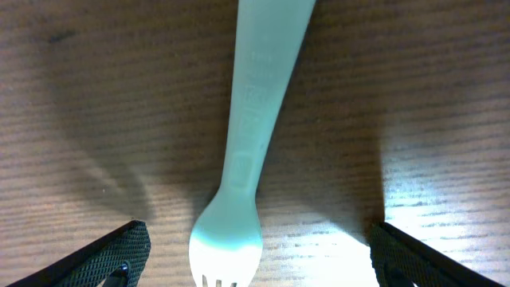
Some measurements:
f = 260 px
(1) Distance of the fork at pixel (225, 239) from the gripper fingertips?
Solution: 1.1 cm
